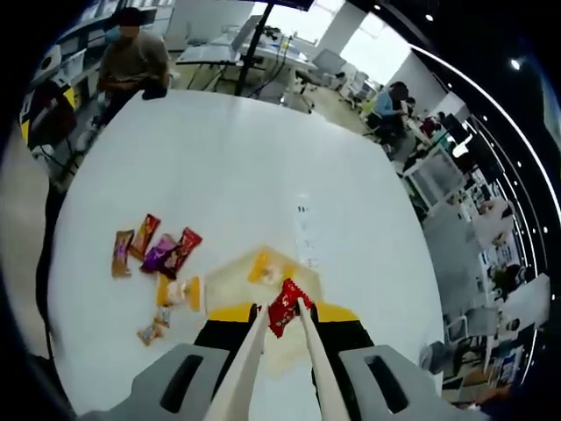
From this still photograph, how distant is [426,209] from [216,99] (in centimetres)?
185.5

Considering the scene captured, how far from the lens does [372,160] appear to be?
0.727 m

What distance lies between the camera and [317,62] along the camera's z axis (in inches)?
80.92

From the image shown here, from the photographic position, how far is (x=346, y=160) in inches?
24.52

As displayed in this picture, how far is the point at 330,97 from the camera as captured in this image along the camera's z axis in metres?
3.281

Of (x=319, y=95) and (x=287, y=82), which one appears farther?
(x=319, y=95)

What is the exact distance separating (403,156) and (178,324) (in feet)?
7.961

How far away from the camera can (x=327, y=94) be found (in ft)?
11.068

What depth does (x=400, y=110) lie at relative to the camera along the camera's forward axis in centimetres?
166.5

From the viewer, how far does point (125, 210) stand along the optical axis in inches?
10.31

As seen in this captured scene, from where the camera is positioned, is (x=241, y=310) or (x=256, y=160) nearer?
(x=241, y=310)

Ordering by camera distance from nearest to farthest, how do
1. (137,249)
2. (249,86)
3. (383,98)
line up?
1. (137,249)
2. (383,98)
3. (249,86)

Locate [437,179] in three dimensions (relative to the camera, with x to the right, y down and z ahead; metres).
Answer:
(1.420, -0.341, 1.248)

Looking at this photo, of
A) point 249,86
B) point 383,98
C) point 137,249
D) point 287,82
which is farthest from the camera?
point 249,86

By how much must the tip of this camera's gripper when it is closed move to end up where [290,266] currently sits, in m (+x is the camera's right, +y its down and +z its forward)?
(0.001, 0.031, 0.188)

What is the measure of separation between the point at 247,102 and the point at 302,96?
234.6 centimetres

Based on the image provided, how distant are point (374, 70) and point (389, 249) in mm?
5246

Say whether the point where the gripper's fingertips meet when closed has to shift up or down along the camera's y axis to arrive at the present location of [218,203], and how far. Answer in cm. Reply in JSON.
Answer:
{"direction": "up", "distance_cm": 8.0}

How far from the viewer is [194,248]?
291mm

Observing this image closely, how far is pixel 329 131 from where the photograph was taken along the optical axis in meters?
0.694

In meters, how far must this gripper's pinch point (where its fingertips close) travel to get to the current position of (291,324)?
0.204

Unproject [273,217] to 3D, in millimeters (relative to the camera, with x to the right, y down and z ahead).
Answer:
(-22, 3, 384)

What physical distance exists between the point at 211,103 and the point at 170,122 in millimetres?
177

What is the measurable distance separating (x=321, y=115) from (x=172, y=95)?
2567 millimetres

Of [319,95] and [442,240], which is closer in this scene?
[442,240]

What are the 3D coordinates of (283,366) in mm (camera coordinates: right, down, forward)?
(0, 253, 239)

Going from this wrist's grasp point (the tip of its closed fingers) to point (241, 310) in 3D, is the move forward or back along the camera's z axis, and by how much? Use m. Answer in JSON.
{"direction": "back", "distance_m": 0.039}
